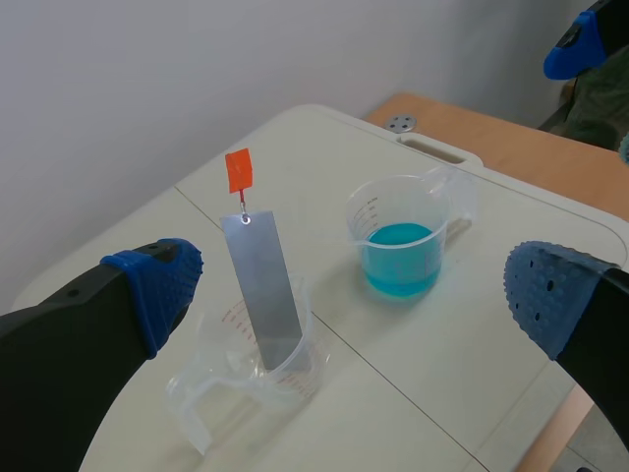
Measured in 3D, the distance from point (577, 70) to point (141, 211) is 21 inches.
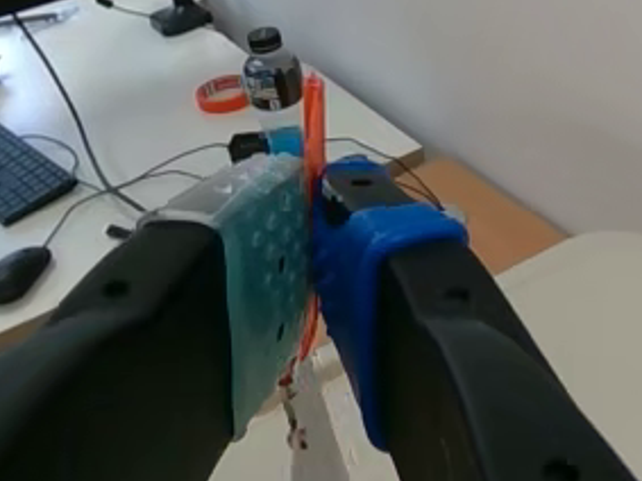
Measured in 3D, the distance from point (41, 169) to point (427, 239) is 51 inches.
